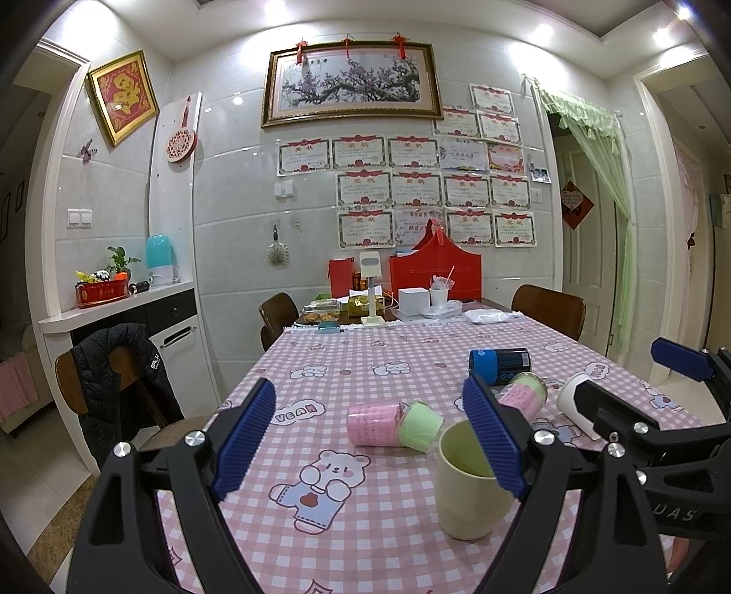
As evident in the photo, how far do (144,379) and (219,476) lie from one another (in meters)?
1.05

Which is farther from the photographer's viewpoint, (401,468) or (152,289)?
(152,289)

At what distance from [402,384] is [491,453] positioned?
1.476ft

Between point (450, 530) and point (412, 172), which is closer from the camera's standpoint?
point (450, 530)

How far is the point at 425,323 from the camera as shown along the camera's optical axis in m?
0.91

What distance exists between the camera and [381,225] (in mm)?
1374

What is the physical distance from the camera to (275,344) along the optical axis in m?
0.76

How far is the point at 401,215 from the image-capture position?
1.37m

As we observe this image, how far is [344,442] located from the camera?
0.35 m

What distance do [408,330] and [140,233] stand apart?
5.206ft

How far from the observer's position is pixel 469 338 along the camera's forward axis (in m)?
0.74

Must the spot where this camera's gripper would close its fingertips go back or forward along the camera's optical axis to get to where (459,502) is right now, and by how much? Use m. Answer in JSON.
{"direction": "forward", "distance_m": 0.038}

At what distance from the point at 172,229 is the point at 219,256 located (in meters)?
0.37

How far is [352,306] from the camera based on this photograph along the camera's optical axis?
103.2cm

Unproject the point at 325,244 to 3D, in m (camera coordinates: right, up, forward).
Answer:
(-0.215, 0.310, 1.387)

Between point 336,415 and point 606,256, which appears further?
point 606,256

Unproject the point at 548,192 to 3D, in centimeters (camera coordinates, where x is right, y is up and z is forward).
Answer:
(109.3, 68.7, 134.5)

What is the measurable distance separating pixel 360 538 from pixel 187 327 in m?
1.46

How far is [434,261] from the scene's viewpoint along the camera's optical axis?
3.949 feet

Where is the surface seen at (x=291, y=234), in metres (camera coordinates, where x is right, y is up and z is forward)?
(-0.390, 0.368, 1.370)

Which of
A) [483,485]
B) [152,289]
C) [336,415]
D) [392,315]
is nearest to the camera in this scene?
[483,485]

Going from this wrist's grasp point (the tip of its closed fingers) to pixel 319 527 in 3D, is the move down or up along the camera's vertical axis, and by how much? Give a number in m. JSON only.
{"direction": "down", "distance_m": 0.183}

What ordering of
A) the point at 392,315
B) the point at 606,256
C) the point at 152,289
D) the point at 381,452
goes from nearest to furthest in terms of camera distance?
the point at 381,452
the point at 392,315
the point at 152,289
the point at 606,256

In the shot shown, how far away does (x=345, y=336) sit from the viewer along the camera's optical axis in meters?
0.82

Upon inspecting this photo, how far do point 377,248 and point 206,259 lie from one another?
0.95 metres

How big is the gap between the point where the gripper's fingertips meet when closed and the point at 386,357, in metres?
0.53

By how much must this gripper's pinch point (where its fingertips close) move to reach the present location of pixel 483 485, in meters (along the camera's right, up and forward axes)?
(0.080, -0.089, 0.023)
